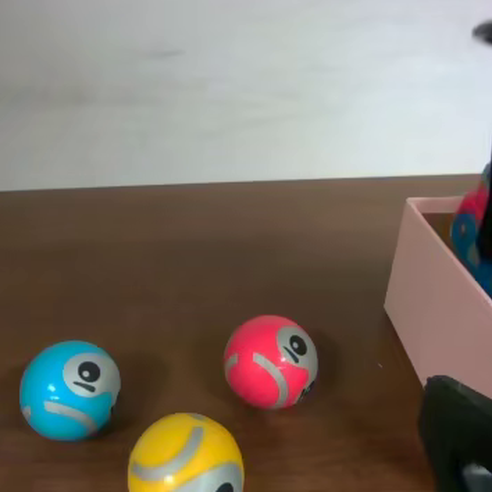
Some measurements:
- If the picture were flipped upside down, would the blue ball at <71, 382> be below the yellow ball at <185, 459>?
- Yes
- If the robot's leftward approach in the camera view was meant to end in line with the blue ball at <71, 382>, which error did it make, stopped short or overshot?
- Stopped short
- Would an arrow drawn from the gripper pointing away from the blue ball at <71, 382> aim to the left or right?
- Right
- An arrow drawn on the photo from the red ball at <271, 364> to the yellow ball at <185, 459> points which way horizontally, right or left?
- Left
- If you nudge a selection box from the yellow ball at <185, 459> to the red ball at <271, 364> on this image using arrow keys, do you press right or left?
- Right
